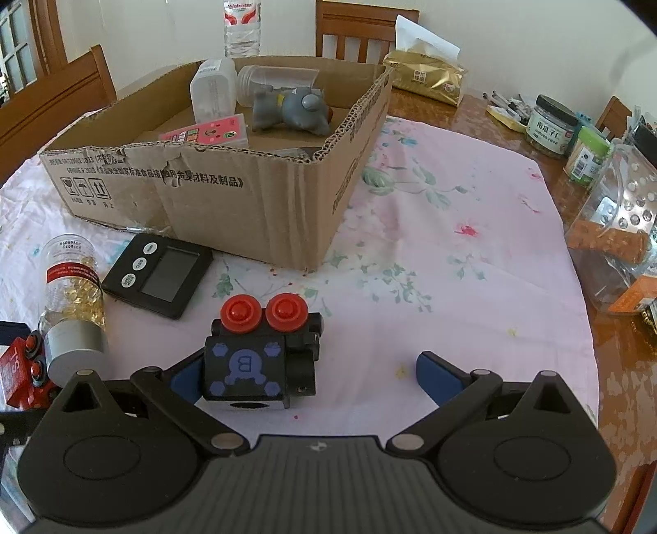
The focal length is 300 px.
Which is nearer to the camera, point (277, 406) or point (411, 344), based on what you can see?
point (277, 406)

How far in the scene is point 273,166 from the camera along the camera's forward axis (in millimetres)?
121

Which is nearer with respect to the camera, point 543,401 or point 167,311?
point 543,401

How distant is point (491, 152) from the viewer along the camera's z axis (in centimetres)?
29.1

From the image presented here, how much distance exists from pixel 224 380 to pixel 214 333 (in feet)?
0.101

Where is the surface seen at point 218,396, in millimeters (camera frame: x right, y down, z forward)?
(-38, 43, 106)

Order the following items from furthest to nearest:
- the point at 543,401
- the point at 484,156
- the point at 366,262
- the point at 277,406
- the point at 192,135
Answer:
the point at 484,156
the point at 192,135
the point at 366,262
the point at 277,406
the point at 543,401

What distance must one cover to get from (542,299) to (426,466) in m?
0.187

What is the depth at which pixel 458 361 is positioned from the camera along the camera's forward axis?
0.149 metres

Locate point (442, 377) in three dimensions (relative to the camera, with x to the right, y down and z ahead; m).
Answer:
(0.048, 0.037, 0.106)

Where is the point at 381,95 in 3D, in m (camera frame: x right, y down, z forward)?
(0.054, -0.158, 0.222)

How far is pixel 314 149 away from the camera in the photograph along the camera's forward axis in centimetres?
21.1

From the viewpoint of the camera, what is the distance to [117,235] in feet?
0.658

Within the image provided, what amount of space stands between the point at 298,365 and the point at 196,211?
0.331 ft

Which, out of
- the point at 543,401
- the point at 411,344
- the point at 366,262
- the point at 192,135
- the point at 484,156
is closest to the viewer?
the point at 543,401

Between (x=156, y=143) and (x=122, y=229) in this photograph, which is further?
(x=122, y=229)

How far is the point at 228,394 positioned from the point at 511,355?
153mm

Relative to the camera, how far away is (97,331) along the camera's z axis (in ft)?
0.415

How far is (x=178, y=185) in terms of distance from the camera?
0.476 feet

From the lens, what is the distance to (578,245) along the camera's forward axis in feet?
0.633

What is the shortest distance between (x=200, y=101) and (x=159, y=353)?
9.28 inches

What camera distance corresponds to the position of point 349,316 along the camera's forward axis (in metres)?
0.165

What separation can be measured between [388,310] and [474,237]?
0.098 meters
